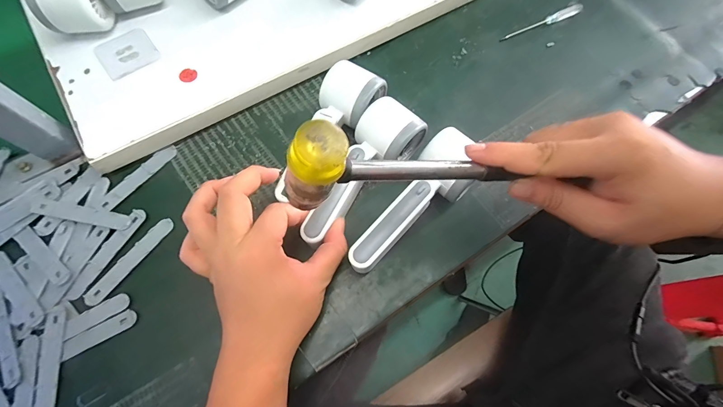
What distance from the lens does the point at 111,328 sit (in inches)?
11.05

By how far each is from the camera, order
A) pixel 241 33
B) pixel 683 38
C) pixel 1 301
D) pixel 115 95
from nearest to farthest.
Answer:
pixel 1 301
pixel 115 95
pixel 241 33
pixel 683 38

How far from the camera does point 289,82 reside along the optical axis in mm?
366

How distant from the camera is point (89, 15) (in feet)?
1.08

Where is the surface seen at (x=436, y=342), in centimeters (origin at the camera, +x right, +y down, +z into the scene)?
(23.1, 42.5, 98.2)

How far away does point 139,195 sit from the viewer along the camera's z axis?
328mm

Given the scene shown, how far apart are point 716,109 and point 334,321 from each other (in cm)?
180.9

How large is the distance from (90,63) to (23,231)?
184mm

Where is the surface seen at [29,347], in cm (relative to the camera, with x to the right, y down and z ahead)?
(-28.3, 12.3, 27.2)

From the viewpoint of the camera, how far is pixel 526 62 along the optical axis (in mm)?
409

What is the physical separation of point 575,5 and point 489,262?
77.0 centimetres

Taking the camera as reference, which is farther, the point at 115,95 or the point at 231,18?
the point at 231,18

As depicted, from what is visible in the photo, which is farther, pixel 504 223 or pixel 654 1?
pixel 654 1

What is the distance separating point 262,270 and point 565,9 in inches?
20.03

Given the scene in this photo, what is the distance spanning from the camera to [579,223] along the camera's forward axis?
0.22 m

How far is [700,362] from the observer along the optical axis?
92.8cm

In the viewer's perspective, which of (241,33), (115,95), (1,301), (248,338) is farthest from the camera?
(241,33)

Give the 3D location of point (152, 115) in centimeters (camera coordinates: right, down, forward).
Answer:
(-21.4, -9.1, 32.9)

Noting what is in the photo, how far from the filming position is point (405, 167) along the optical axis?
7.79 inches

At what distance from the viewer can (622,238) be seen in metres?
0.21

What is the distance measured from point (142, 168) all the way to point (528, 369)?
1.825 feet

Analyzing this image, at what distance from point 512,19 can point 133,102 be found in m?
0.48

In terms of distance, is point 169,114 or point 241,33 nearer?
point 169,114
